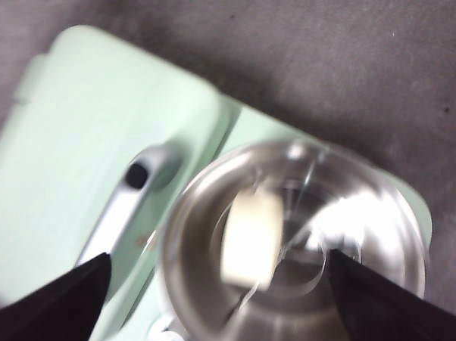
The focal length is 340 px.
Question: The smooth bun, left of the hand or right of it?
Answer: right

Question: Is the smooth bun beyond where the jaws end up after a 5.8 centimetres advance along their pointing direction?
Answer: yes

